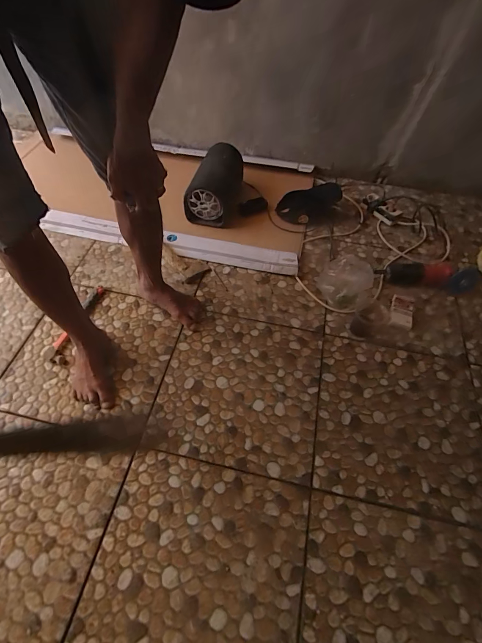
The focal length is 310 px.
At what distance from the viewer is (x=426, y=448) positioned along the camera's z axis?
2.408 ft

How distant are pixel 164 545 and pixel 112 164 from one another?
727 mm

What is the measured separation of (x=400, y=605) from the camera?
0.585 m

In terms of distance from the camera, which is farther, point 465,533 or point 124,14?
point 465,533

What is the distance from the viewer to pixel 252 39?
1036 millimetres

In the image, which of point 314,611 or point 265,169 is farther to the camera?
point 265,169

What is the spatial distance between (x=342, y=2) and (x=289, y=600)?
1.480 metres

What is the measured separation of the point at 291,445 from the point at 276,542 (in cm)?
19.2

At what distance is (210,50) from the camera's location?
42.71 inches

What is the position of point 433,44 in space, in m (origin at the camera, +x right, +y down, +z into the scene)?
(0.598, -0.861, 0.956)

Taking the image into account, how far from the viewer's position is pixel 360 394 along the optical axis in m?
0.798

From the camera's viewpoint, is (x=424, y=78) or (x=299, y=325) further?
(x=424, y=78)

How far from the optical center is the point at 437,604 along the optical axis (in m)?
0.588

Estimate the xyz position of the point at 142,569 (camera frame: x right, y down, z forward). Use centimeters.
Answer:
(-19.0, 48.1, 59.8)

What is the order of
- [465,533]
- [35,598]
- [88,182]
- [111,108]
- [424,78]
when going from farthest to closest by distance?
[88,182] → [424,78] → [465,533] → [35,598] → [111,108]

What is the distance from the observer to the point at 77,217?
108.9 cm

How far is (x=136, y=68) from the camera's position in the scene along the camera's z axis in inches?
15.23

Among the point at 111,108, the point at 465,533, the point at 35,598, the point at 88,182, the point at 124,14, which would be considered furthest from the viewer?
the point at 88,182

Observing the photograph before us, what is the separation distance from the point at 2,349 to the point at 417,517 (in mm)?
1087

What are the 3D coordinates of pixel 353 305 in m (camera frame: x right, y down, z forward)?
(0.332, -0.046, 0.908)

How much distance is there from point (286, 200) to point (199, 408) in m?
0.856

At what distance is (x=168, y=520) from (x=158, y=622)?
0.155m

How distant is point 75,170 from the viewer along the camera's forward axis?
152.9 cm
